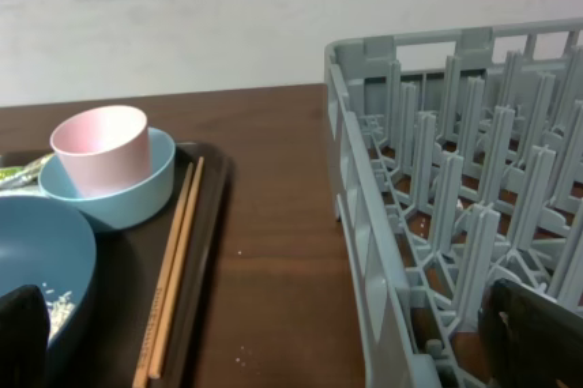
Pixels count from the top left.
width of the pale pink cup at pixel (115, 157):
7 centimetres.
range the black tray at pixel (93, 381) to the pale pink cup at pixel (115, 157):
15 centimetres.
